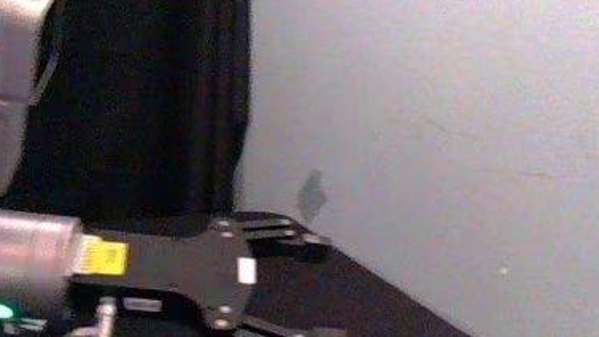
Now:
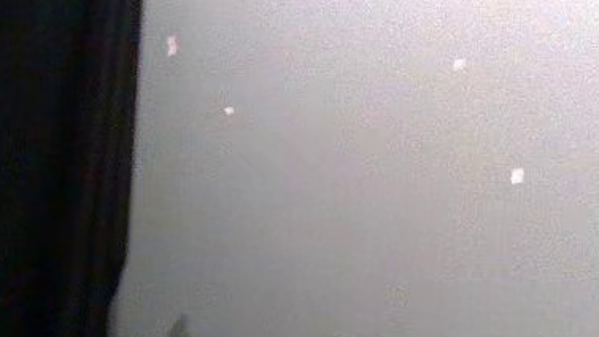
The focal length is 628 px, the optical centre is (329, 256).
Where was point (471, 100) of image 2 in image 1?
out of view
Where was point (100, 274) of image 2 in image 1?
[224, 137]
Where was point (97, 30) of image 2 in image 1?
out of view
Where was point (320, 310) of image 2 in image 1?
[481, 141]
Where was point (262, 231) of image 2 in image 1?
[406, 60]
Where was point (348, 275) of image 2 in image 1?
[518, 93]
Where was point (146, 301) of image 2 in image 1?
[273, 162]
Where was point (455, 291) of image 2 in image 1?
out of view
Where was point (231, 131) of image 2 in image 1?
out of view
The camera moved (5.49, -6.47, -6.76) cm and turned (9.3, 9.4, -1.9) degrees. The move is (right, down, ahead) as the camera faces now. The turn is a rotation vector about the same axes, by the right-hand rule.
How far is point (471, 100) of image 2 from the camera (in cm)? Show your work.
In image 1: out of view, so can't triangulate
Depth ≈ 52.3 cm
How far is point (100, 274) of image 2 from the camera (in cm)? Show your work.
In image 1: (224, 137)
Lens distortion: small
With the camera's turn undone = (224, 137) rotated by (-9.3, -9.4, 1.9) degrees = (119, 233)
Shift in y = 233 − 274 = -41 px
Pixels from centre = 233 − 256 = -23 px
Depth = (focal length × move down − pixels from centre × move ahead) / shift = (628 × (-6.47) − (-23) × (-6.76)) / (-41) = (-4063.16 − 155.48) / (-41) = -4218.64 / (-41) = 102.9 cm
